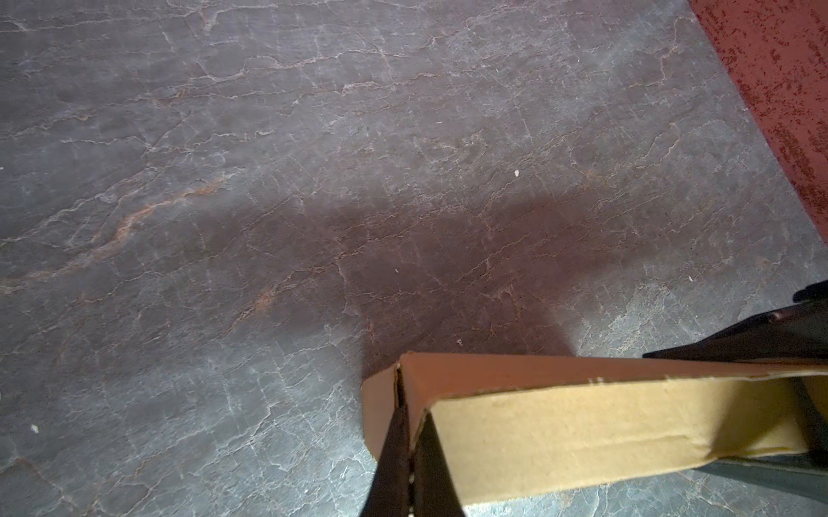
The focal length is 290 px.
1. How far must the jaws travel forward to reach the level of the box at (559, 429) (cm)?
That'd be 0.7 centimeters.
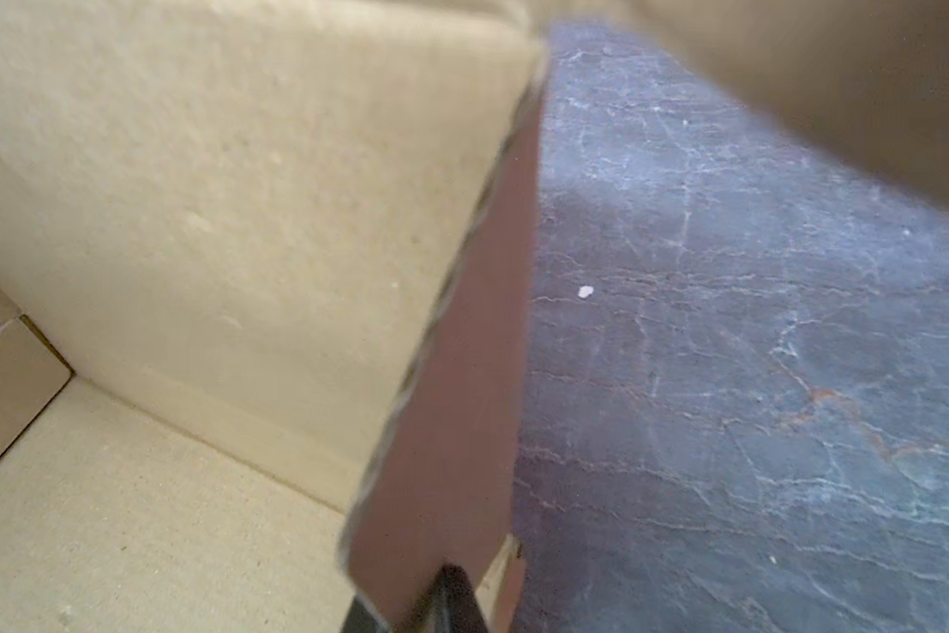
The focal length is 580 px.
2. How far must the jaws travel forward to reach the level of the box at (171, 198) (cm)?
That'd be 3.1 centimeters.
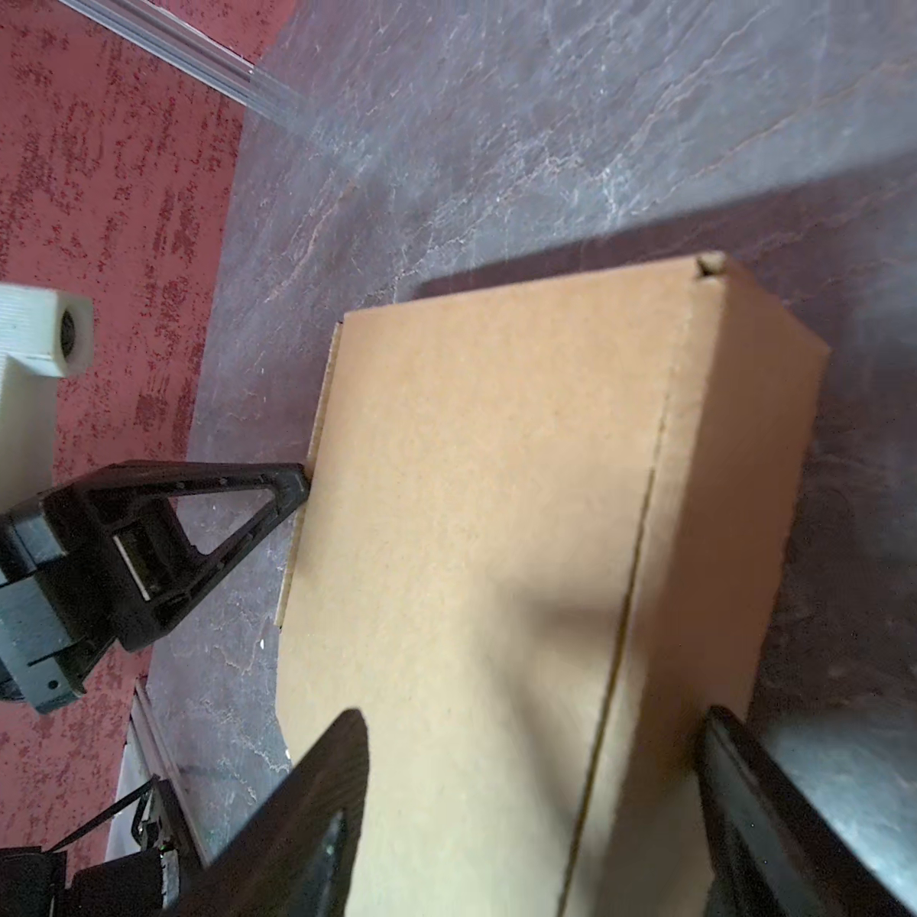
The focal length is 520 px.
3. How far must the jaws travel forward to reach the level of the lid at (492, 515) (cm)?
That'd be 4.1 centimeters.
